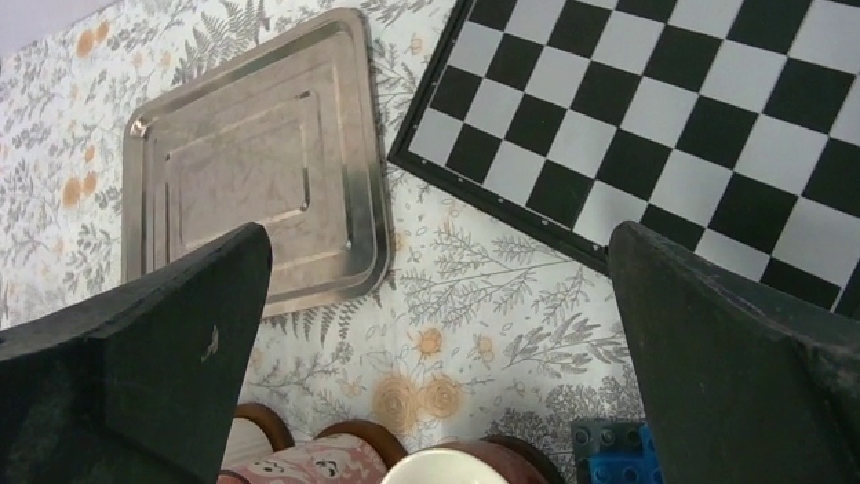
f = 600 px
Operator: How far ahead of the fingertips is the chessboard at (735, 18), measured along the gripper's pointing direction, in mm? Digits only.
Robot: 208
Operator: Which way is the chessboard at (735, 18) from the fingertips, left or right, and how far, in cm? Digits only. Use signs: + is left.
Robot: -17.4
